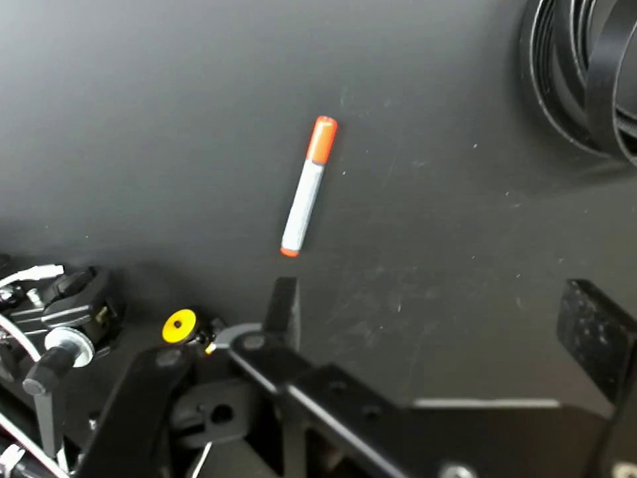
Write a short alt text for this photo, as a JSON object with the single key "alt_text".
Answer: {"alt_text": "A capped marker on a dark surface, seen from above a black robotic gripper"}
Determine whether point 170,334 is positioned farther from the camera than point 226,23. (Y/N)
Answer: Y.
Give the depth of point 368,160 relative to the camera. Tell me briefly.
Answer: Looking through the camera, point 368,160 is about 433 millimetres away.
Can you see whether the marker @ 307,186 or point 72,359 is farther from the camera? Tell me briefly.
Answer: Of the marker @ 307,186 and point 72,359, the more remote from the camera is the marker @ 307,186.
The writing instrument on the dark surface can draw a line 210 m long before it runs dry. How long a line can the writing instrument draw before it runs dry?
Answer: 210 m
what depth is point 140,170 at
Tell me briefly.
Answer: Along the camera's viewing axis, point 140,170 is 425 millimetres out.
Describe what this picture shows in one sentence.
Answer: A white marker with an orange-red cap lies on a dark, speckled surface in front of a black gripper, with coiled black strips at the top right and some mechanical parts and cables at the lower left.
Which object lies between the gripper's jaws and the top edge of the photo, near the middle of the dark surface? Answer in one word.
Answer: Marker
